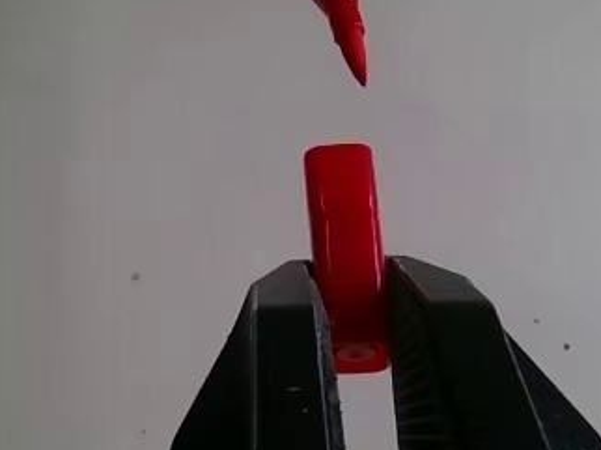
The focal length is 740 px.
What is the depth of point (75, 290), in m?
0.174
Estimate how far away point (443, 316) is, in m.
0.075
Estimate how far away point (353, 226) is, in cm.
9.9
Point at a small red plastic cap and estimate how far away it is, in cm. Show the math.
Position in the image: (338, 170)
Endpoints: (336, 146), (361, 373)
Apparent size = √((361 - 336)² + (373 - 146)²) = 228 px
Physical size ≈ 3.2 cm
Depth = focal length × physical size / apparent size = 740 × 3.2 / 228 = 10.4 cm
